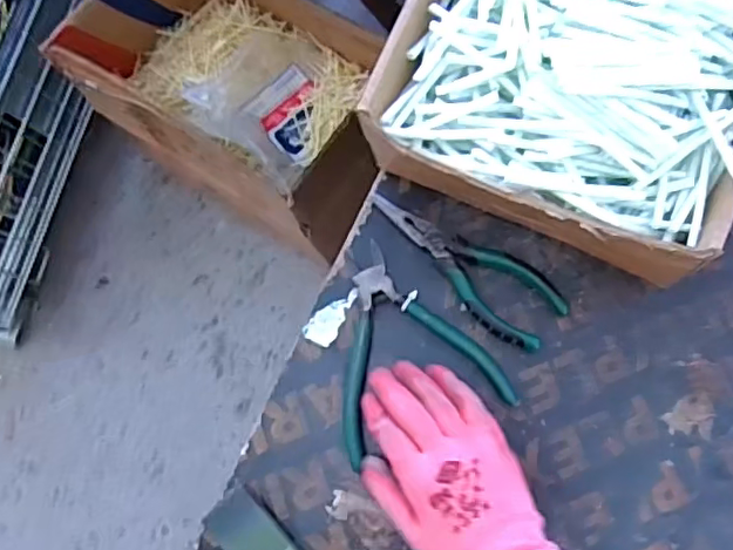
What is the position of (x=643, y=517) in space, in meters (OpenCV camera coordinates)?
(0.187, 0.164, 0.415)

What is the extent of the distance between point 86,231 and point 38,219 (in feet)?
0.436

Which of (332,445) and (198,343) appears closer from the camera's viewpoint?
(332,445)

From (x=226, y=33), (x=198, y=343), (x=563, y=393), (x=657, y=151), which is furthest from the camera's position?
(x=198, y=343)

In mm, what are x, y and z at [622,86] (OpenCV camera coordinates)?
(156, -115, 377)

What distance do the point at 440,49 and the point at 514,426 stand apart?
0.257 meters

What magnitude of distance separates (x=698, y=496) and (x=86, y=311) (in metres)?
0.986

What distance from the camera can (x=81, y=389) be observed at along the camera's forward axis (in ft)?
3.631

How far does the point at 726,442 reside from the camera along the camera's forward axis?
0.416 meters

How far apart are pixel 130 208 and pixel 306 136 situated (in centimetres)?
38.9

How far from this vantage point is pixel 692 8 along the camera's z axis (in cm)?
39.0

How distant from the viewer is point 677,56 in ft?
1.235

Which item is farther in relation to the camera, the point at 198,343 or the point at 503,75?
the point at 198,343

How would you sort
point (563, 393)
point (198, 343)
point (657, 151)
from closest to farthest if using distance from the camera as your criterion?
1. point (657, 151)
2. point (563, 393)
3. point (198, 343)

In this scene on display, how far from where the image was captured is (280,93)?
0.923m

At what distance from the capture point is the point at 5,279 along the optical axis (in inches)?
39.86

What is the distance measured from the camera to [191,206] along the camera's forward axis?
1.150 meters

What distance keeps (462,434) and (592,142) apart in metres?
0.200

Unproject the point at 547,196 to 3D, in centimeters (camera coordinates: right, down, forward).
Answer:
(11.4, -4.9, 39.8)

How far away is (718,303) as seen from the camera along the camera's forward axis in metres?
0.438

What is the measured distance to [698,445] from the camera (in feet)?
1.370

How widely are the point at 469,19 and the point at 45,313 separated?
948 millimetres
